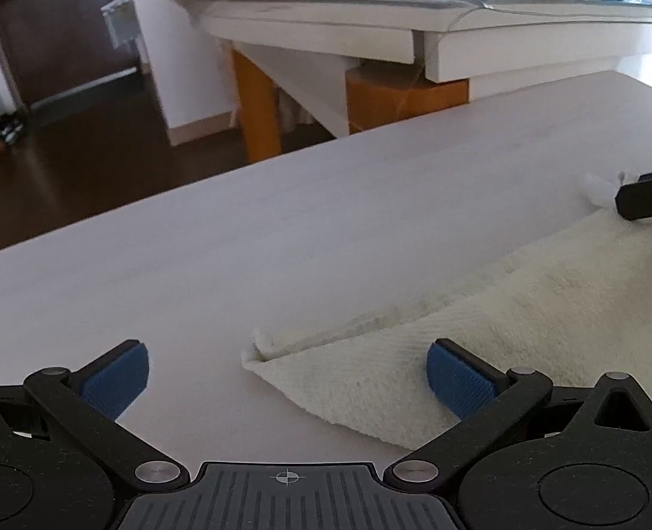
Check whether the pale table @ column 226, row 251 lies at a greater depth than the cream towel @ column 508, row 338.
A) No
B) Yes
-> B
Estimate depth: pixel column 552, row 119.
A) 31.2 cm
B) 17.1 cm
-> A
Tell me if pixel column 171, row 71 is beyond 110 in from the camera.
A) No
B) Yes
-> A
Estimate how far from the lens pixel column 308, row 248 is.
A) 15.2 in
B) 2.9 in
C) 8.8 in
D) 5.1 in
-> C
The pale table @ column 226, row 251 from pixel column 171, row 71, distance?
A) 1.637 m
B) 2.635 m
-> A
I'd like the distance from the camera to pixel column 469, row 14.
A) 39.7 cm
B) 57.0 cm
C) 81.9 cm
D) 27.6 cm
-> D
